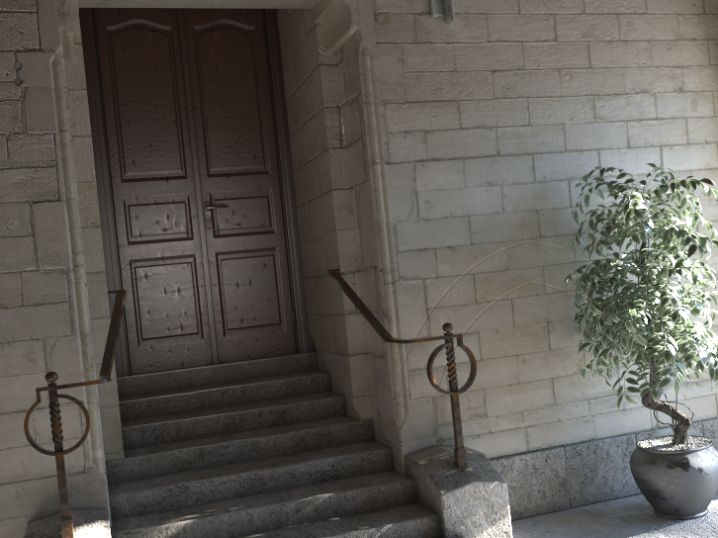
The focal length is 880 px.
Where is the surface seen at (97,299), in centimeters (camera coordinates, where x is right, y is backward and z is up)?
(-117, -396, -14)

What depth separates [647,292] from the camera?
3785 mm

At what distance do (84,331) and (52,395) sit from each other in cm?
40

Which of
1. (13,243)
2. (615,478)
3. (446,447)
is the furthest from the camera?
(615,478)

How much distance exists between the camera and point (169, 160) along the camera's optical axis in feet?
16.0

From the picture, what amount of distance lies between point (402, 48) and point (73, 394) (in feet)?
6.79

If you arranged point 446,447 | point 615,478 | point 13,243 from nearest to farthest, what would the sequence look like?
1. point 13,243
2. point 446,447
3. point 615,478

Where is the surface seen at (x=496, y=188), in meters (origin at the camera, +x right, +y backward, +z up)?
(0.65, -4.13, 0.38)

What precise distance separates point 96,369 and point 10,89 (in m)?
1.25

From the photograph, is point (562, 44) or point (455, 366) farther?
point (562, 44)

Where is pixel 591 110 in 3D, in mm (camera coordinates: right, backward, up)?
(1151, -4300, 784)

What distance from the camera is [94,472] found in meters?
3.55

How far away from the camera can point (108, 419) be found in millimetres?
3950

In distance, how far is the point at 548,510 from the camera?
413 centimetres

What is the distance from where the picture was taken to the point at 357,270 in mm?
4320

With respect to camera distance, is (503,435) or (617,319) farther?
(503,435)

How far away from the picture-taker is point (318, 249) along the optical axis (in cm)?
465

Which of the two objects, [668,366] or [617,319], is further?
[668,366]

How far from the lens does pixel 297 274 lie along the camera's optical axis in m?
5.02

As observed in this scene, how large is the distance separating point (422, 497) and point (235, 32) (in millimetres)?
2811

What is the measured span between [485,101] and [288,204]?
1.41m

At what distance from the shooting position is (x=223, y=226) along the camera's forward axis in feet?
16.2

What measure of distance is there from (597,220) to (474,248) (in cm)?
58
